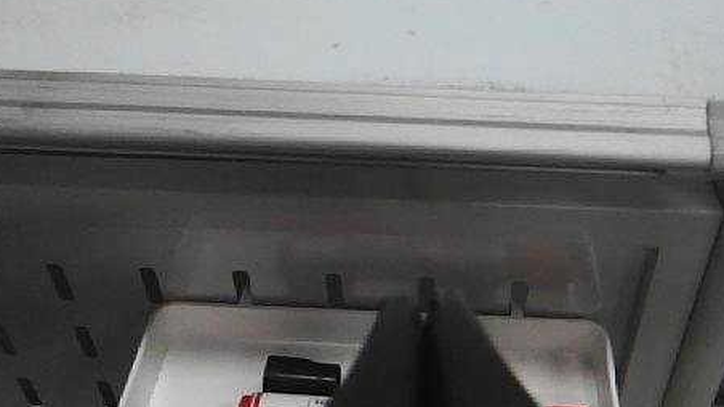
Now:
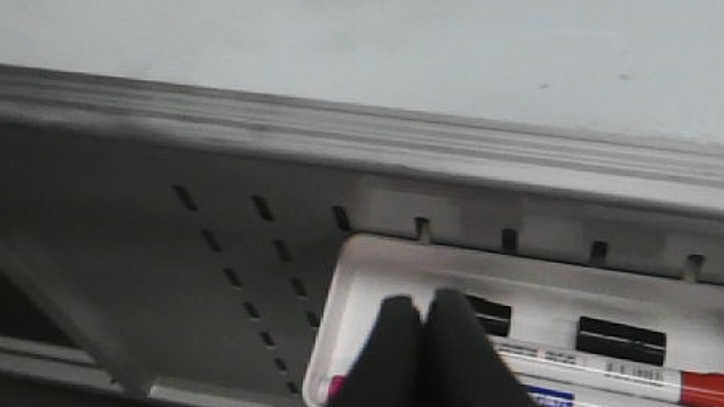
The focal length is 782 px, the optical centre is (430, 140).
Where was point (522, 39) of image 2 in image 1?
[312, 5]
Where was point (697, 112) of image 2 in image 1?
[480, 62]
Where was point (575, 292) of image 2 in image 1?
hidden
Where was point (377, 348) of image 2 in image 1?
on the gripper
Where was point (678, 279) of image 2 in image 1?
[506, 315]
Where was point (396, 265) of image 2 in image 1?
[214, 338]
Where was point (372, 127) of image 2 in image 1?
[160, 97]
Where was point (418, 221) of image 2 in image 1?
[238, 278]
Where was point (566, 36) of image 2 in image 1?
[354, 1]
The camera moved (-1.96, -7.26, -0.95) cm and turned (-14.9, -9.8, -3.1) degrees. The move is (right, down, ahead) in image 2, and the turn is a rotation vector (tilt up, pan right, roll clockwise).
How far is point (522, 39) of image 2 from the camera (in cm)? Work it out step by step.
Match in image 1: (312, 5)
Lens distortion: small
Corrected for the turn = (312, 5) rotated by (14.9, 9.8, 3.1) degrees = (457, -220)
Disparity in y = -220 - 39 = -259 px
Pixels from centre = -220 - 140 = -360 px
Depth = (focal length * move down - pixels from centre * move ahead) / disparity = (782 * (-7.26) - (-360) * (-0.95)) / (-259) = (-5677.32 - 342) / (-259) = -6019.32 / (-259) = 23.2 cm
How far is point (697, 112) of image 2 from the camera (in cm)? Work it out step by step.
Match in image 1: (480, 62)
Lens distortion: small
Corrected for the turn = (480, 62) rotated by (14.9, 9.8, 3.1) degrees = (636, -153)
Disparity in y = -153 - 112 = -265 px
Pixels from centre = -153 - 140 = -293 px
Depth = (focal length * move down - pixels from centre * move ahead) / disparity = (782 * (-7.26) - (-293) * (-0.95)) / (-265) = (-5677.32 - 278.35) / (-265) = -5955.67 / (-265) = 22.5 cm
